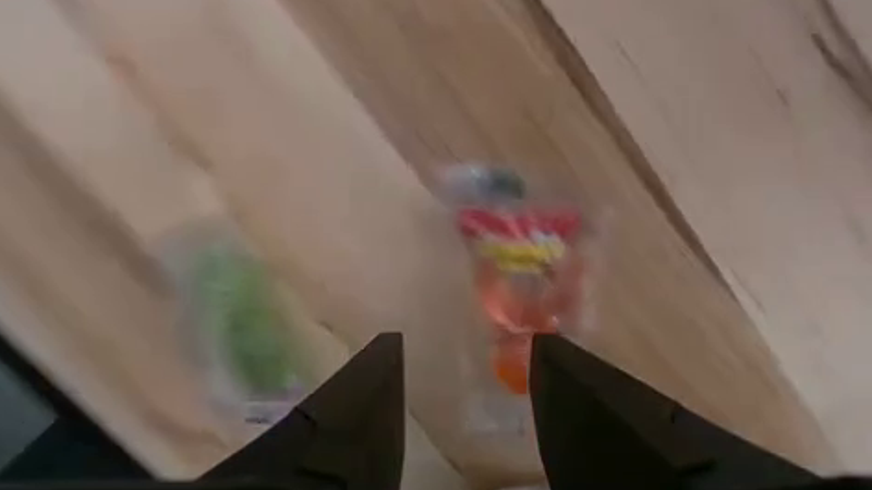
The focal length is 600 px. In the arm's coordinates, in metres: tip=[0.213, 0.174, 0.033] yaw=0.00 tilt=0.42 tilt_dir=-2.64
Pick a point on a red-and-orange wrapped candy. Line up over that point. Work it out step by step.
Red-and-orange wrapped candy: at (520, 272)
Going straight down, the gripper lands at: (526, 257)
Offset right in the image ≈ -0.001 m
Offset up in the image ≈ -0.004 m
Image right, in the arm's axes = (cos(yaw), sin(yaw)) = (cos(0.00), sin(0.00)) = (1.000, 0.000)
Image up, in the arm's axes = (-sin(yaw), cos(yaw)) = (0.000, 1.000)
Move = offset right × image right + offset up × image up = -0.001 × (1.000, 0.000) + (-0.004) × (0.000, 1.000) = (-0.001, -0.004) m
Target = tip + move = (0.213, 0.174) + (-0.001, -0.004) = (0.212, 0.170) m
Length of the move = √((-0.001)² + (-0.004)²) = 0.004 m
Lined up before the move (within 0.02 m)? 0.004 < 0.02, so yes
